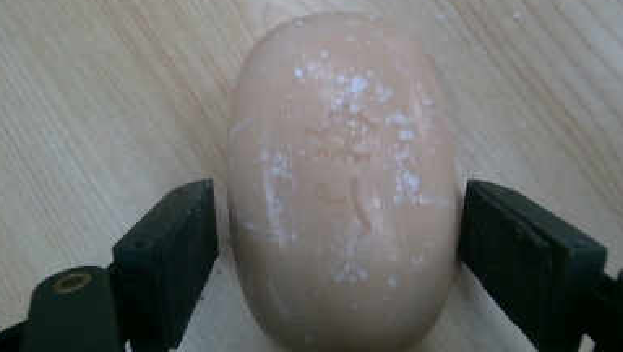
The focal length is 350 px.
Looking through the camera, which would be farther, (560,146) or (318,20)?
(560,146)

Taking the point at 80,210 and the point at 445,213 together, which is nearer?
the point at 445,213

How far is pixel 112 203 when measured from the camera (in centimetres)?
11.1

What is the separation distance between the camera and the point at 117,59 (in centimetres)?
11.7

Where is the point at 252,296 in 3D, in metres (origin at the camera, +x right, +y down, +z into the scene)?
(-0.013, 0.026, 0.074)

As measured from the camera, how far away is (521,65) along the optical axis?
0.110 metres

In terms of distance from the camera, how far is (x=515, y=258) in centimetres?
7.2

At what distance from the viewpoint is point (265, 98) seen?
0.252ft

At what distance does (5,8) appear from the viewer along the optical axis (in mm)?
122

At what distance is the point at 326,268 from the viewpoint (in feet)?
0.225

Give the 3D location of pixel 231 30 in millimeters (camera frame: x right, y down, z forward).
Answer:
(-26, -48, 117)

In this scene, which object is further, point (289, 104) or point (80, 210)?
point (80, 210)

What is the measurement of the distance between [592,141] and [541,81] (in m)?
0.024

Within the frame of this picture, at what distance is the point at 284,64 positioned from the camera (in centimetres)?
7.8

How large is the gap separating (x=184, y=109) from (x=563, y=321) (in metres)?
0.112

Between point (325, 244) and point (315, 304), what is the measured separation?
0.039ft

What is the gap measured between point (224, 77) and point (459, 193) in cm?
8.1

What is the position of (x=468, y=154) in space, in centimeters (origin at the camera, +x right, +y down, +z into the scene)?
(4.7, -0.6, 10.7)

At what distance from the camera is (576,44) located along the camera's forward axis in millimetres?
110

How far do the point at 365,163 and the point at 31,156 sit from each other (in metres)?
0.112

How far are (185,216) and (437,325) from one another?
3.02 inches
